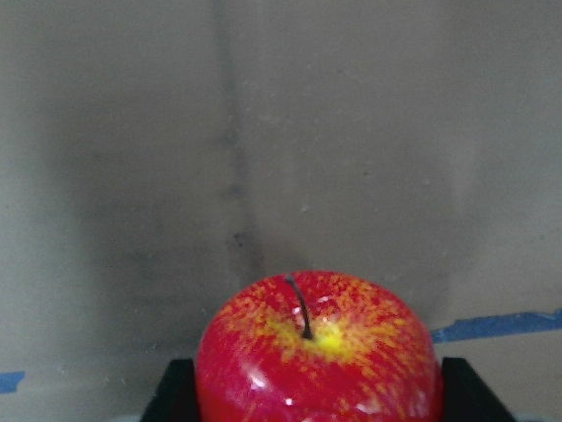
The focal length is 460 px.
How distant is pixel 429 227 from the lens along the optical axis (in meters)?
0.177

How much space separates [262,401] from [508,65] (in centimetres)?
13.7

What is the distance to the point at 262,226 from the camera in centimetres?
17.6

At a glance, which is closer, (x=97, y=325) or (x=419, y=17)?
(x=419, y=17)

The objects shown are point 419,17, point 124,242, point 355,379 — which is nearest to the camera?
point 355,379

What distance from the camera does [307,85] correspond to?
0.523 ft

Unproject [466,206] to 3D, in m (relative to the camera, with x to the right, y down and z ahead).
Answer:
(0.071, -0.002, 0.174)

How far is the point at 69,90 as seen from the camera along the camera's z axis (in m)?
0.159

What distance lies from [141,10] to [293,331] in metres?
0.115

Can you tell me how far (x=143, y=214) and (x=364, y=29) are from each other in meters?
0.104

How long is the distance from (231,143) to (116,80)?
1.78 inches

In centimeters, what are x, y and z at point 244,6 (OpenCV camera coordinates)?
(-1.2, -6.8, 15.1)

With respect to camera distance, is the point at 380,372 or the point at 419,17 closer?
the point at 380,372

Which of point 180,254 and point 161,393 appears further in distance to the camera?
point 180,254

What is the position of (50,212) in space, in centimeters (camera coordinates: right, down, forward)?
(-8.7, 0.1, 17.4)

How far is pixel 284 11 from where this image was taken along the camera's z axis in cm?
15.2

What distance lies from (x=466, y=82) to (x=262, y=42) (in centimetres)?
7.3

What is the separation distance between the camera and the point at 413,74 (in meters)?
0.159

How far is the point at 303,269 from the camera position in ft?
0.596

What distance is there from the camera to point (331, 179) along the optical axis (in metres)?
0.170

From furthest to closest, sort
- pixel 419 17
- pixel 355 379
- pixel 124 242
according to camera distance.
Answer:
pixel 124 242 → pixel 419 17 → pixel 355 379

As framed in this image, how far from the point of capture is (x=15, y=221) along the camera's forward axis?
0.175m

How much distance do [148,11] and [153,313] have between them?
4.51 inches
